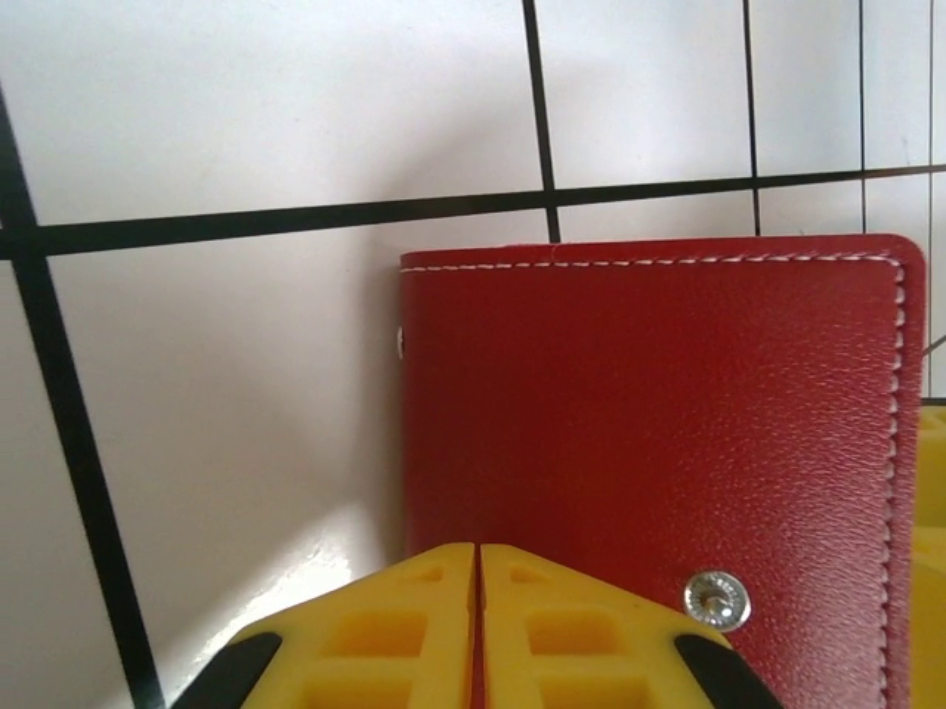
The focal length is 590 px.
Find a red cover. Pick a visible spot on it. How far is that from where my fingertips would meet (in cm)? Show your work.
Where the fingertips would meet: at (479, 570), depth ≈ 9.4 cm
Red cover: at (658, 412), depth ≈ 8.8 cm
Ahead = object depth − fingertip depth = 8.8 − 9.4 = -0.6 cm
Right of the fingertips ≈ 2.7 cm
Down from the fingertips ≈ -2.6 cm
Total distance = √(ahead² + right² + down²) = √((-0.6)² + 2.7² + (-2.6)²) = 3.8 cm
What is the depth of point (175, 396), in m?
0.09
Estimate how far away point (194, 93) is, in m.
0.09
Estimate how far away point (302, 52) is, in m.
0.10
